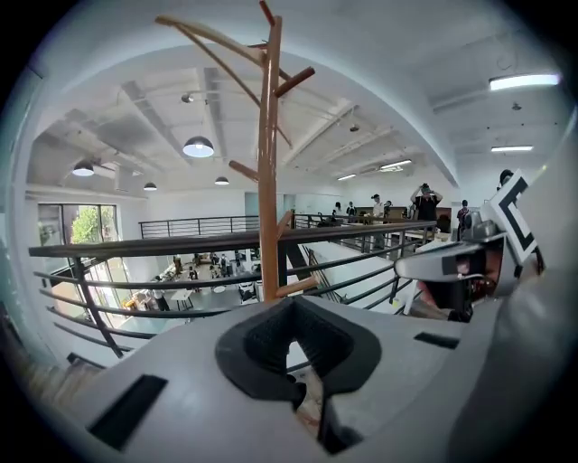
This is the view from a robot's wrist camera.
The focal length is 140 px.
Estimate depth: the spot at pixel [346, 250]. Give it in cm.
approx. 389.8 cm
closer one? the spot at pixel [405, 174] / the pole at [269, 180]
the pole at [269, 180]
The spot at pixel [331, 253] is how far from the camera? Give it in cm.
approx. 457.2 cm
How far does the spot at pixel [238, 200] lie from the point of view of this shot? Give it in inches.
approx. 241.7 in
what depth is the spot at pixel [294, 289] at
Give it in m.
approx. 0.235 m
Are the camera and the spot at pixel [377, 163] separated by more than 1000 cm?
no
